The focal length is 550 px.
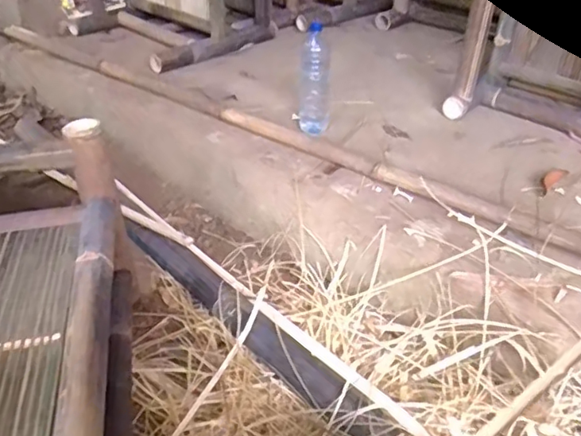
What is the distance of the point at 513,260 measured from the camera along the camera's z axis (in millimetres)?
1176

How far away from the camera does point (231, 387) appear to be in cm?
112.7

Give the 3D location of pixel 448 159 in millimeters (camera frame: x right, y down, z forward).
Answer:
(430, -159, 1508)

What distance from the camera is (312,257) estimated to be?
4.486ft

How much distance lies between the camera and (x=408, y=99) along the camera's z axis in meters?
1.833

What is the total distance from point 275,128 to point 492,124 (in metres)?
0.655

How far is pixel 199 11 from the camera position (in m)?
2.206

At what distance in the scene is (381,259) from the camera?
49.53 inches

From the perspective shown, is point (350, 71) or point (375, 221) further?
point (350, 71)

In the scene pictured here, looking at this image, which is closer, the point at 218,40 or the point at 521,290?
the point at 521,290

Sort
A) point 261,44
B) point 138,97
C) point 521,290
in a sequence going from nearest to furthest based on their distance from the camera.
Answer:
point 521,290 → point 138,97 → point 261,44

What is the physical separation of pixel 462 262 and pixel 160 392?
0.677 m

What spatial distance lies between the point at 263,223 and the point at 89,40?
1.388 metres

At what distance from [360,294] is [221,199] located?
0.597m

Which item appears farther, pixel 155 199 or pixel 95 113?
pixel 95 113

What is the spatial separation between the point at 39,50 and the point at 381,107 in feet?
4.597

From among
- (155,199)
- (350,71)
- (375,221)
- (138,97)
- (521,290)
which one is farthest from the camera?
(350,71)

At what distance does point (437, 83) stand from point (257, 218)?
0.904 metres

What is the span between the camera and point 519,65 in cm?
177.4

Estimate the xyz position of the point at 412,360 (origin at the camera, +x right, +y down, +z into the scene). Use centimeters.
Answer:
(25.6, 29.6, 115.8)

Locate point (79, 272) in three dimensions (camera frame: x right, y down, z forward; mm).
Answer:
(-355, 91, 931)

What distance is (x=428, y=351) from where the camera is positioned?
1.157 meters

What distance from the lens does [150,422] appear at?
108.5 centimetres
